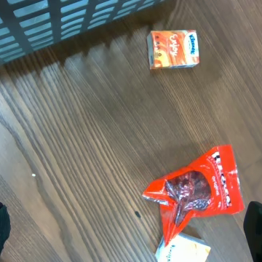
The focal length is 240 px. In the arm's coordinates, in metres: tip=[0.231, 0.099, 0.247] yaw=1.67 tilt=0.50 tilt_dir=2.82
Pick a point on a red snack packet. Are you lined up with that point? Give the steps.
Red snack packet: pixel (196, 193)
Spot straight below the gripper: (87, 154)
Gap right in the picture ≈ 0.154 m
Gap up in the picture ≈ -0.055 m
Picture right, in the arm's axes = (cos(yaw), sin(yaw)) = (cos(1.67), sin(1.67)) = (-0.099, 0.995)
Picture up, in the arm's axes = (-sin(yaw), cos(yaw)) = (-0.995, -0.099)
Move = gap right × picture right + gap up × picture up = 0.154 × (-0.099, 0.995) + (-0.055) × (-0.995, -0.099) = (0.039, 0.159) m
Target = tip + move = (0.231, 0.099) + (0.039, 0.159) = (0.270, 0.258) m
Length of the move = √(0.039² + 0.159²) = 0.164 m
Lined up (within 0.02 m)? 0.164 ≥ 0.02, so no
